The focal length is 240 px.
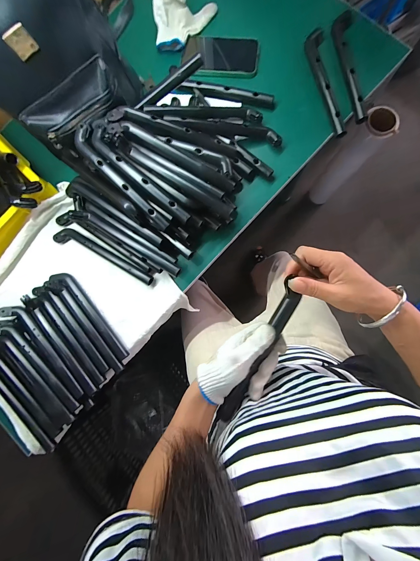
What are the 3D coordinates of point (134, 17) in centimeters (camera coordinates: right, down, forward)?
(-17.8, -62.1, 56.2)

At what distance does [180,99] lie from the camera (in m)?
0.52

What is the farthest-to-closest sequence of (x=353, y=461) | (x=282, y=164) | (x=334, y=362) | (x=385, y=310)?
(x=282, y=164)
(x=334, y=362)
(x=385, y=310)
(x=353, y=461)

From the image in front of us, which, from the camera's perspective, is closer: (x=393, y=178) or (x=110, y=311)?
(x=110, y=311)

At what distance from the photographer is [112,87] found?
1.378 feet

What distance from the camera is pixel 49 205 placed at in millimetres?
518

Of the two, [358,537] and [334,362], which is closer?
[358,537]

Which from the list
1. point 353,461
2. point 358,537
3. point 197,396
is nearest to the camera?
point 358,537

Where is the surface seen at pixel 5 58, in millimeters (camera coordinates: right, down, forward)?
(-285, -309, 331)

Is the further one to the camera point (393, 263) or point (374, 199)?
point (374, 199)

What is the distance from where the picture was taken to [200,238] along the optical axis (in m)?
0.51

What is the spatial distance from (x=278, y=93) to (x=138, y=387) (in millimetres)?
1025

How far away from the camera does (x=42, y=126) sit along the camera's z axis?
0.42 m

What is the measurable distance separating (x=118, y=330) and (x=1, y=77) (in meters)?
0.45

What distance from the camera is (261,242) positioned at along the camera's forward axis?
1.29 m

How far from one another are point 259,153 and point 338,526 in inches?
22.45

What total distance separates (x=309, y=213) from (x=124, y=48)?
3.357ft

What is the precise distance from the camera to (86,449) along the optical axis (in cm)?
72.5

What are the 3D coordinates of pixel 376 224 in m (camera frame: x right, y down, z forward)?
(0.773, -0.260, 1.103)

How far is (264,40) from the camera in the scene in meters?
0.53

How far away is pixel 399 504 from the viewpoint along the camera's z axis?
17.1cm

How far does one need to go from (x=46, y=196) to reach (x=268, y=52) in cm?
58.4

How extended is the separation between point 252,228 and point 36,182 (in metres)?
0.95
